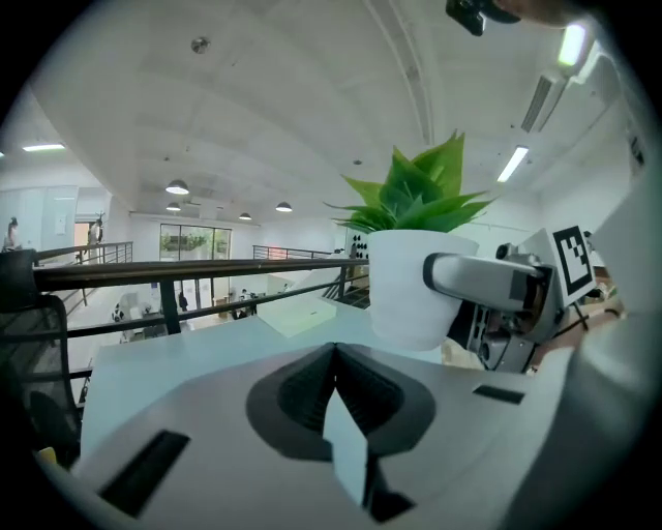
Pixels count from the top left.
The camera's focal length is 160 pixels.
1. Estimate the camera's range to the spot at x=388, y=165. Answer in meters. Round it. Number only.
3.6
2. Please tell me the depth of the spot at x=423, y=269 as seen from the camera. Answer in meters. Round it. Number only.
0.1
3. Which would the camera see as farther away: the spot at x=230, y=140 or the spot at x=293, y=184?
spot at x=293, y=184
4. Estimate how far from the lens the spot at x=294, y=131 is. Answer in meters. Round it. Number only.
2.7
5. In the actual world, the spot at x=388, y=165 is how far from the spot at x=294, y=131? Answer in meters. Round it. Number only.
2.5
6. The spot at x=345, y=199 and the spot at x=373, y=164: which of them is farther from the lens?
spot at x=345, y=199
